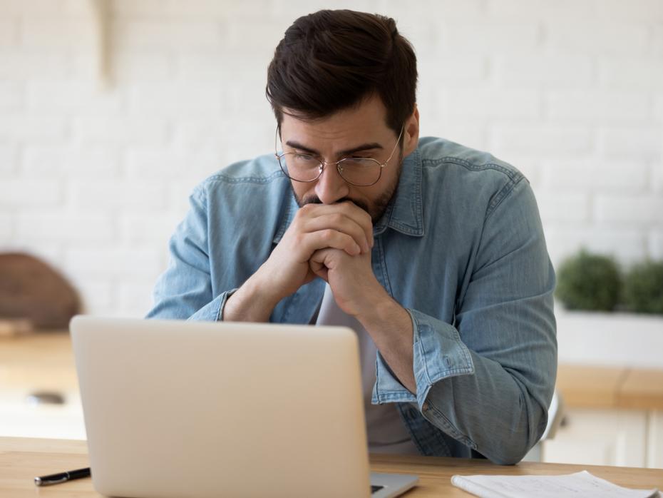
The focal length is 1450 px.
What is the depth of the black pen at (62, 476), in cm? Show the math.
Opposite edges: (34, 483), (90, 472)
Real span across the view ~ 6.1 cm
Apparent span = sqrt((90 - 34)**2 + (483 - 472)**2) = 57 px
Distance from the camera = focal length * real span / apparent span = 1450 * 6.1 / 57 = 155.2 cm
